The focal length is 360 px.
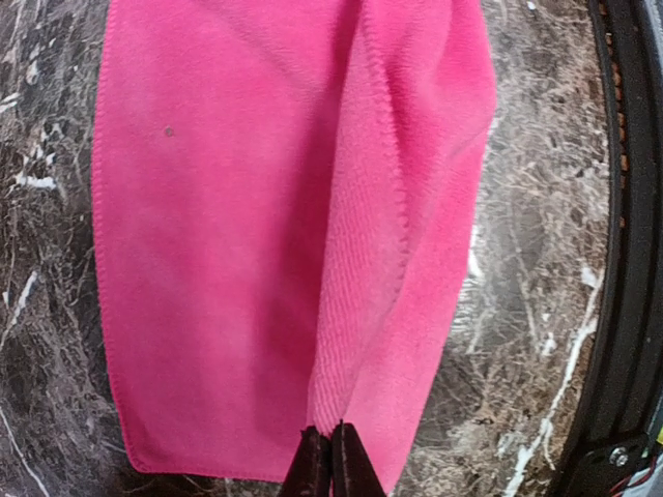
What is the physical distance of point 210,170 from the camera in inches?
5.78

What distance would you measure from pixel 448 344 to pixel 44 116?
0.821 feet

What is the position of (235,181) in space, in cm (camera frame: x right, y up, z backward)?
(-3.7, 2.9, -14.7)

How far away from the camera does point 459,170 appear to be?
0.139 metres

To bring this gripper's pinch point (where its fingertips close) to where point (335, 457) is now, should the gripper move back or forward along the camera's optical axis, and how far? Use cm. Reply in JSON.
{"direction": "back", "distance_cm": 1.7}

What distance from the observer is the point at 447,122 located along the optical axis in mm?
132

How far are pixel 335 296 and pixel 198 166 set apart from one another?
82 mm

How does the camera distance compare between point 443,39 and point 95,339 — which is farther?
point 95,339

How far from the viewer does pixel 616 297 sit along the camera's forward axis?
148 mm

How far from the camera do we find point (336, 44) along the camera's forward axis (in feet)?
0.447

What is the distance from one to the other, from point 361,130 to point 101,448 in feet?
0.789

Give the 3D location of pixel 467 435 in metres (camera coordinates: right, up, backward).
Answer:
(0.077, -0.099, -0.160)

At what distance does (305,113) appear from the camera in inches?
5.61

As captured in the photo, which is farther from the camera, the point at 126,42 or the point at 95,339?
the point at 95,339

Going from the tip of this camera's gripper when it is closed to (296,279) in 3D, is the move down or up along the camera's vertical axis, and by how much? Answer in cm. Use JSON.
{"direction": "up", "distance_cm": 4.1}

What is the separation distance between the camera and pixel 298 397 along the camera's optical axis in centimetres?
15.6

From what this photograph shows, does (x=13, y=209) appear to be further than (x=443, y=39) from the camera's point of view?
Yes

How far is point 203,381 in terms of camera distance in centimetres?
15.8

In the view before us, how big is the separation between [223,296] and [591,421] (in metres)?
0.226

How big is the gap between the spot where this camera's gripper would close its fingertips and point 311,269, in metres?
0.073

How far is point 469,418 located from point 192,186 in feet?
0.580

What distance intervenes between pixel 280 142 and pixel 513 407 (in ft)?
0.578

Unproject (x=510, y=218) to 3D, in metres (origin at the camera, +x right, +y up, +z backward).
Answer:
(0.086, 0.014, -0.147)

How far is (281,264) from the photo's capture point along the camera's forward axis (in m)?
0.150

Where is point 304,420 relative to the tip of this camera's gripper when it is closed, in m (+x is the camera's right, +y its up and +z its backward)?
(-0.011, -0.029, -0.065)
